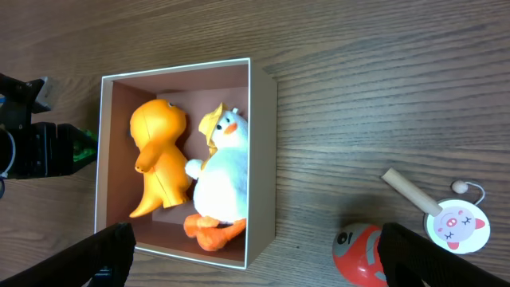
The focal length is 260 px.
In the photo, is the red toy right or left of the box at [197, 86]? Right
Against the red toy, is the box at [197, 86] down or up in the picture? Up
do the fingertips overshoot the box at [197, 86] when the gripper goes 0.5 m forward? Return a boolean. True
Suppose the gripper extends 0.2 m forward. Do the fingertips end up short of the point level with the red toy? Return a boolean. False
